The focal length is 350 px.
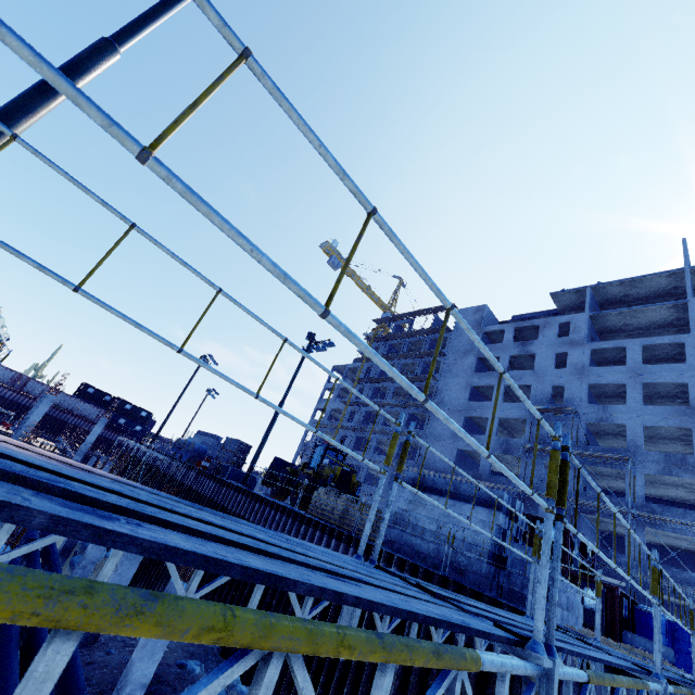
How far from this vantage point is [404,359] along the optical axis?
173 ft

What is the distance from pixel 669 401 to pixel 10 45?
4411cm

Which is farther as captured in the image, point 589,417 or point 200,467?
point 589,417

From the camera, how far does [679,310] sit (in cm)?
3291

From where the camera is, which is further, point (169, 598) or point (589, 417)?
point (589, 417)

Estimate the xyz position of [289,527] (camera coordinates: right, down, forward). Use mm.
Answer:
(-2580, 7980, 15430)

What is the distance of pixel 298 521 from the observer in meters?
15.2

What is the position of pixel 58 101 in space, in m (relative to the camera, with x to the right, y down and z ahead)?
(-4.56, -3.87, 5.47)

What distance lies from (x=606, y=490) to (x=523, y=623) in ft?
135

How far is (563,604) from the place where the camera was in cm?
930

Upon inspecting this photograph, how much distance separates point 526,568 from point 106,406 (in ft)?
231

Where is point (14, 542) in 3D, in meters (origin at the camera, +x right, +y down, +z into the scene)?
(-8.25, 4.83, 8.62)

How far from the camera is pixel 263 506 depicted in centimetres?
1738

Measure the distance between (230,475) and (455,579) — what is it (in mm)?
17613

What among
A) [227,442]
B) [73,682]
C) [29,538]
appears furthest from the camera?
[227,442]

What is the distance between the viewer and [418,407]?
149ft

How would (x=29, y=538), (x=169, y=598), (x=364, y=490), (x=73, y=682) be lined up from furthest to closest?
1. (x=364, y=490)
2. (x=29, y=538)
3. (x=73, y=682)
4. (x=169, y=598)

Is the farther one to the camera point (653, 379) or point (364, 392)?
point (364, 392)

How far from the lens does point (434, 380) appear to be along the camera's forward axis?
46094 mm

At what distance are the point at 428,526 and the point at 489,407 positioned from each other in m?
30.0

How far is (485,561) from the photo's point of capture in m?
10.3

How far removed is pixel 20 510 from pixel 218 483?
2343 centimetres

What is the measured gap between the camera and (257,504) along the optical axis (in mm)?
17734
